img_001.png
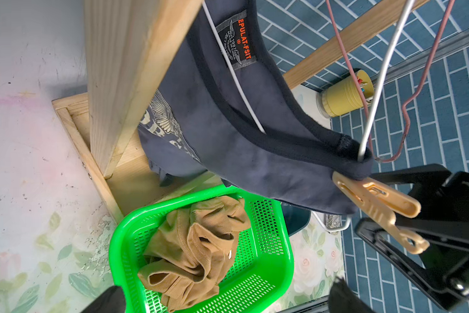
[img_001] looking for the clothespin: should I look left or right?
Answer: right
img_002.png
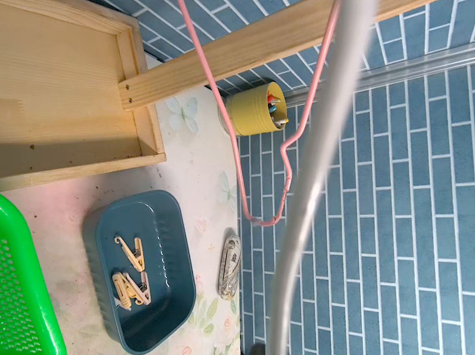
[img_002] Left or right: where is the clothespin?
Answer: left
